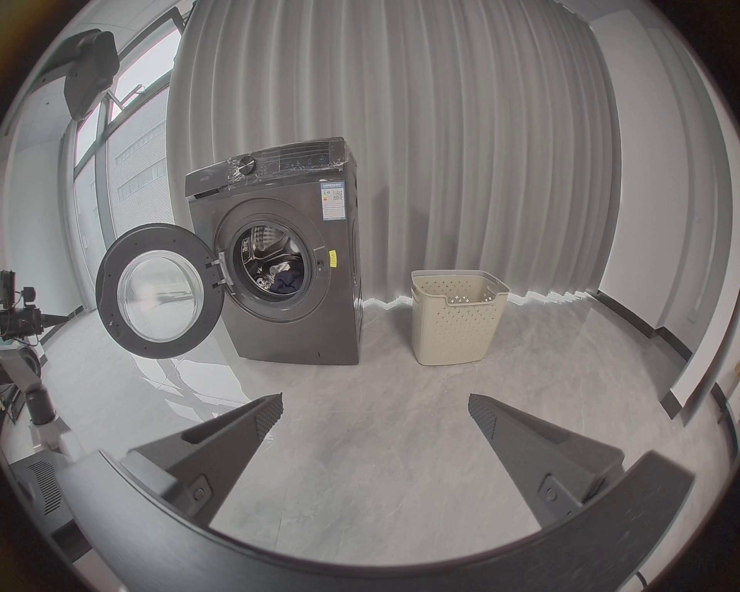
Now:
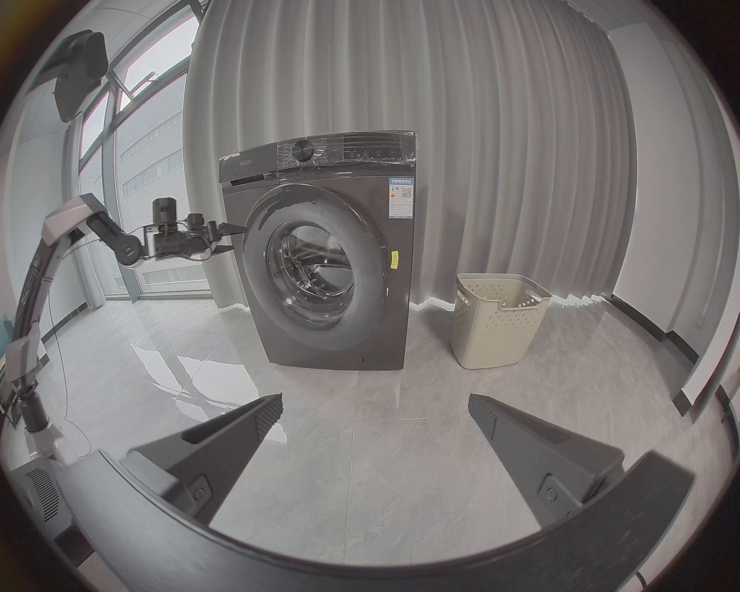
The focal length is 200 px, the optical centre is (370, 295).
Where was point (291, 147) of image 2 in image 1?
[238, 162]
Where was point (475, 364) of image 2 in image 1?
[431, 361]
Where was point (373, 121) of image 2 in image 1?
[334, 125]
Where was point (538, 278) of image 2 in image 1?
[510, 275]
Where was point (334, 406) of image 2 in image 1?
[289, 397]
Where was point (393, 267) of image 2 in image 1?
[333, 266]
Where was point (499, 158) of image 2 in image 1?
[463, 154]
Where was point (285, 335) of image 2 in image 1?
[248, 330]
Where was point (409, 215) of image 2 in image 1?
[342, 216]
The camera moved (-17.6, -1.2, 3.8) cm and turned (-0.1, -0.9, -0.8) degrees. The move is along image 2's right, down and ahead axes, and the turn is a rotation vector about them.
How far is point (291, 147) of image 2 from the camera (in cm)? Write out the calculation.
In image 1: (238, 162)
Lens distortion: too large to triangulate
Estimated depth ≈ 44.0 cm
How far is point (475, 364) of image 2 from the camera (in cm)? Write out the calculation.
In image 1: (431, 361)
Lens distortion: too large to triangulate
Estimated depth ≈ 75.6 cm
